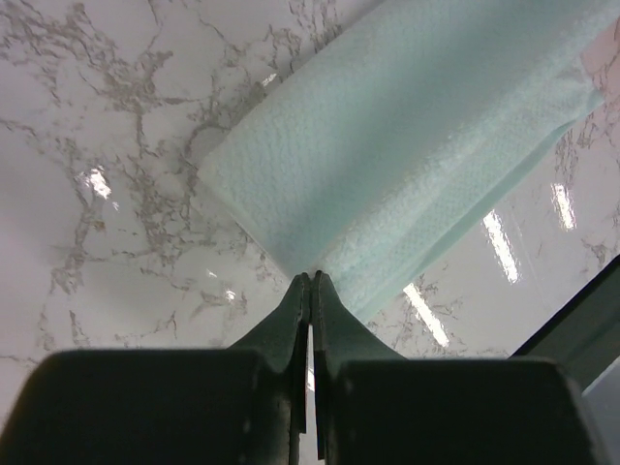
Not the pixel distance, the real one: how far is the surface at (147, 239) from the surface at (482, 134)? Answer: 17.8 centimeters
Which one's nearer, the surface at (467, 299) or the surface at (482, 134)? Answer: the surface at (482, 134)
I want to know how far the surface at (161, 275) is from the camera. Answer: 19.3 centimeters
Report the depth value at the surface at (299, 259). Answer: 19.6 centimeters
Depth to the surface at (147, 239), please. Answer: 18.5 centimeters
Give me the depth of the surface at (215, 279). Answer: 20.4 centimeters
The surface at (331, 57) is how far from the surface at (299, 259)? Answer: 10.2 centimeters
